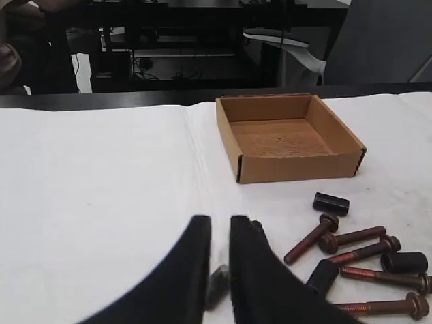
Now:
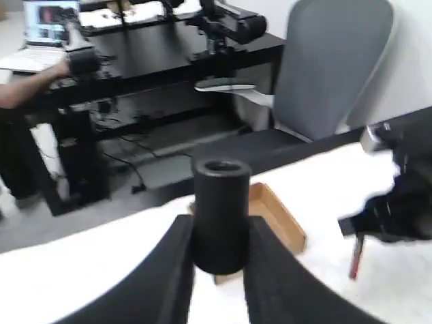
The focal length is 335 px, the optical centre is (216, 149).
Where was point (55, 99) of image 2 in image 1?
[97, 13]
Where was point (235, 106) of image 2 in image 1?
[278, 81]
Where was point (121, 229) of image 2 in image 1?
[136, 113]
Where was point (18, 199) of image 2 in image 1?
hidden
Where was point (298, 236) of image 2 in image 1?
[353, 147]
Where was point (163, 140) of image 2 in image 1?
hidden
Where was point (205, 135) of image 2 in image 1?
hidden
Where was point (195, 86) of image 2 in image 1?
[244, 32]
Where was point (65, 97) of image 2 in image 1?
[107, 14]
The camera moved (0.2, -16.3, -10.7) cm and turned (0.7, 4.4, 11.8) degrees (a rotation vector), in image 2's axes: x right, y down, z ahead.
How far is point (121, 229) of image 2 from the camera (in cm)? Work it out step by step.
In image 1: (136, 113)
Lens distortion: small
With the camera's turn undone = (136, 113) rotated by (-0.7, -4.4, -11.8) degrees = (103, 137)
Parallax in y = 137 − 229 = -92 px
Pixels from centre = 137 − 149 = -12 px
Depth = (focal length × move down − pixels from centre × move ahead) ÷ parallax = (335 × (-16.3) − (-12) × (-10.7)) ÷ (-92) = (-5460.5 − 128.4) ÷ (-92) = -5588.9 ÷ (-92) = 60.7 cm
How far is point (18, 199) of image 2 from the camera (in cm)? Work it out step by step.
In image 1: hidden, so can't triangulate
Estimated depth ≈ 179.1 cm
